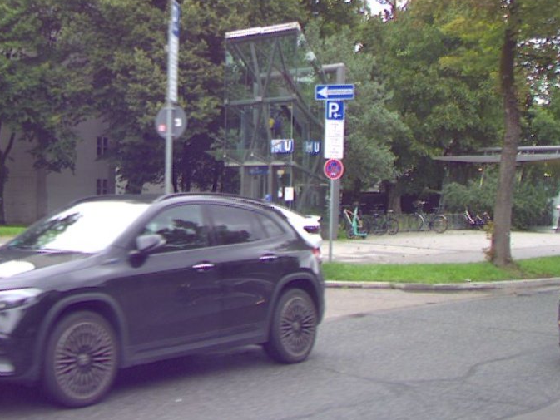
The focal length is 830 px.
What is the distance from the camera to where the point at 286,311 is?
8.10 metres

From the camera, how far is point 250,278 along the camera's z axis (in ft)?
24.9

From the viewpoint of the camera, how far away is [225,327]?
7348 millimetres

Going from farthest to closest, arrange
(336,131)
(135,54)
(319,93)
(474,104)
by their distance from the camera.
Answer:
(474,104), (135,54), (336,131), (319,93)

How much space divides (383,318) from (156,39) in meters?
23.4

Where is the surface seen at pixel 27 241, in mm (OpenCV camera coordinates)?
(-2325, 283, 7391)

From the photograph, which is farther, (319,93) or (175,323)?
(319,93)

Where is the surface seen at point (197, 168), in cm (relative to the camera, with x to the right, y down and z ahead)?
(-498, -238, 4949)

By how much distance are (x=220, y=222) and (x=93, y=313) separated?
1887 millimetres

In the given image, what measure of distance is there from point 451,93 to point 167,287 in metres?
41.4

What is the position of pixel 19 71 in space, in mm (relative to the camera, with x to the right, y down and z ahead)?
(-10709, -5585, 32889)

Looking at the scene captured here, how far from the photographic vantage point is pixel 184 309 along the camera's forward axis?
22.6 feet

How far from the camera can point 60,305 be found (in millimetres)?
6340

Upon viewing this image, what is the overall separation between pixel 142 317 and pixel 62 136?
2916 cm

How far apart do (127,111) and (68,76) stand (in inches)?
116

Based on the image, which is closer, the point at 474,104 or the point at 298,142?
the point at 298,142

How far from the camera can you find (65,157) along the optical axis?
3815cm

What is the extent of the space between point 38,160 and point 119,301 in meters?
37.0

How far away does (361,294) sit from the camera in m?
14.6

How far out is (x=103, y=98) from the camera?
3499cm

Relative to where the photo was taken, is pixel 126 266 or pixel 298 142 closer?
pixel 126 266

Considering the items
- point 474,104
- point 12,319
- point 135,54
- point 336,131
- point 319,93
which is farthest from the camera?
point 474,104

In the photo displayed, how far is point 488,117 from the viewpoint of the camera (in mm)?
46992
